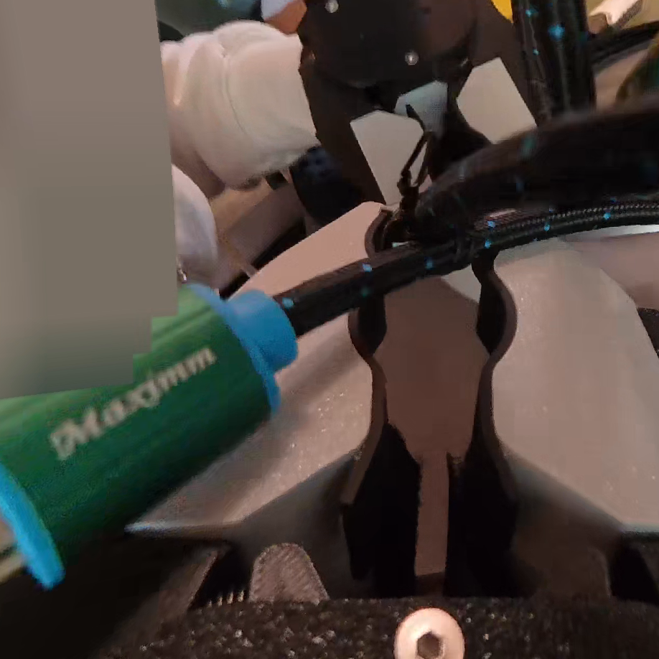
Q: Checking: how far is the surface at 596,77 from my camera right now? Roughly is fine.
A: 28 centimetres
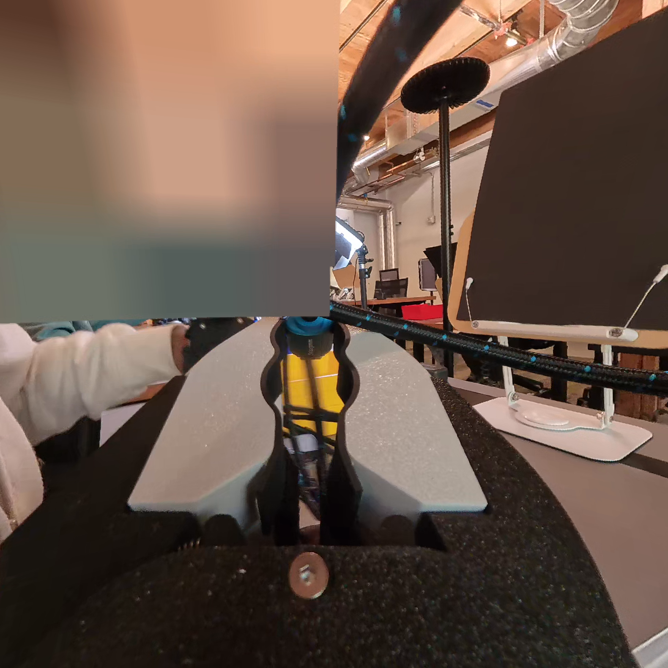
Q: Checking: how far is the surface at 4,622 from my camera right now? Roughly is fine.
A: 4 centimetres
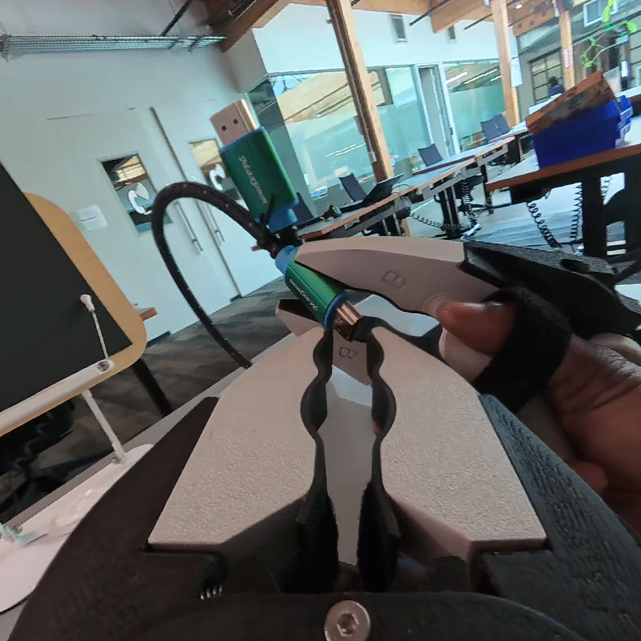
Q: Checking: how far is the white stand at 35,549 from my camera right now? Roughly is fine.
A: 45 centimetres
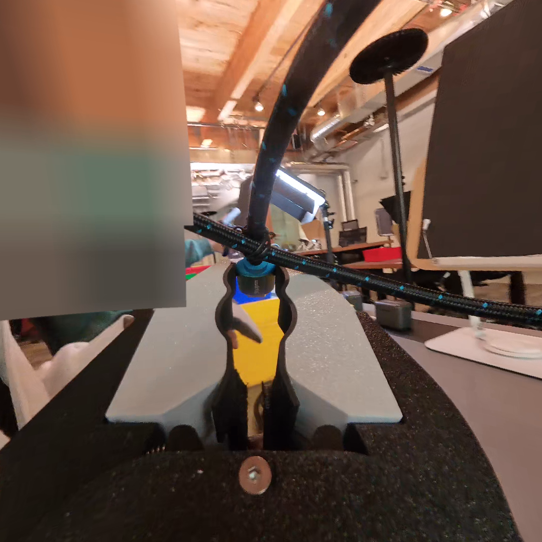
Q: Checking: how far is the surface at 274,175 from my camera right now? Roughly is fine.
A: 9 centimetres
